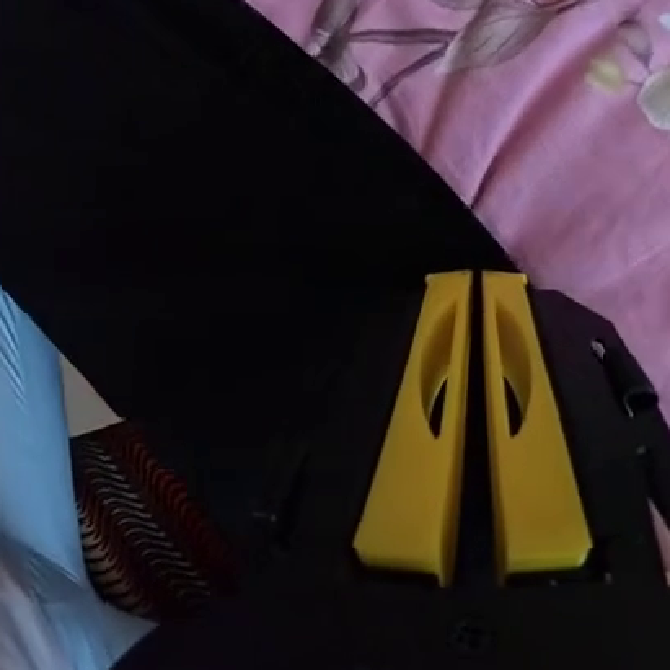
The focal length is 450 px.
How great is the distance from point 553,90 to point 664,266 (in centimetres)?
7.4

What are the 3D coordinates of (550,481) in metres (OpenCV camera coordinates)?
(0.032, 0.024, 0.065)

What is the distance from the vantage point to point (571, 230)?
135 mm

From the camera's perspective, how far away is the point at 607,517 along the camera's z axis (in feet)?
0.186

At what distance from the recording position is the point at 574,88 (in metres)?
0.129

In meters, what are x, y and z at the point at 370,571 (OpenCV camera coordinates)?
(0.004, 0.035, 0.064)

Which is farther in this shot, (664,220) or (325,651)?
(664,220)

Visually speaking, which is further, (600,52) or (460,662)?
(600,52)

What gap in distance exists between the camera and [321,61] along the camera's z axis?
17.0 centimetres

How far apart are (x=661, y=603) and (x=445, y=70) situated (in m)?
0.171

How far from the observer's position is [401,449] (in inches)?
3.00

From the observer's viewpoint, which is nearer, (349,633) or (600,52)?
(349,633)

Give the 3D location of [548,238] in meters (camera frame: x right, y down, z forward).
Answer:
(0.070, -0.032, 0.139)

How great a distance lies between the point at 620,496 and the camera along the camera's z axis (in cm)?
5.8

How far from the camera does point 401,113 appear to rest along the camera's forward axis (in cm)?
15.8

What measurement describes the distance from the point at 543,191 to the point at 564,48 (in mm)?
57

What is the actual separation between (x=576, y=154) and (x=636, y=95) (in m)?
0.032

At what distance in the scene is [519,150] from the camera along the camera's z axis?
0.458 ft

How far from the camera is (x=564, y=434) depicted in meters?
0.070

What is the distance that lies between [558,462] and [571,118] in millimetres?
123

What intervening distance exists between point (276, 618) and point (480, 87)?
16.5 centimetres
